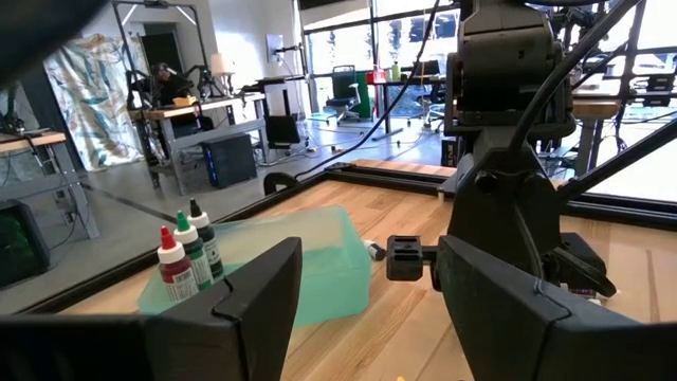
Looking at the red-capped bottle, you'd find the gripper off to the right in this shot.
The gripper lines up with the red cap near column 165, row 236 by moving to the left.
